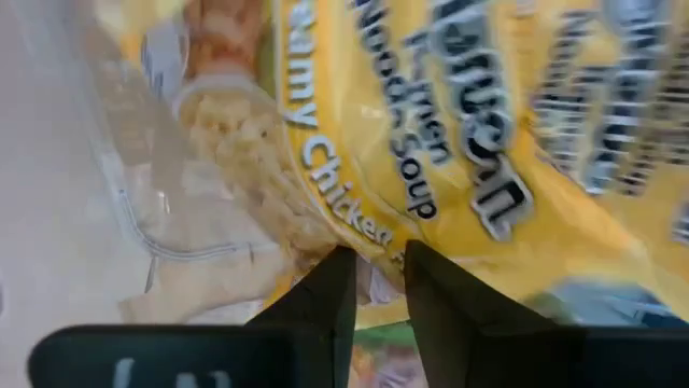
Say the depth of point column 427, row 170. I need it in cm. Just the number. 10.1
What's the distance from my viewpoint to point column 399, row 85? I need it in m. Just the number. 0.094
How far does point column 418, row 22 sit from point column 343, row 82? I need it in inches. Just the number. 0.9
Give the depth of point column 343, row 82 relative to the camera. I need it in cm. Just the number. 9.4
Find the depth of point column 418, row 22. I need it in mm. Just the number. 88
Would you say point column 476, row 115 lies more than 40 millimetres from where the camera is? yes
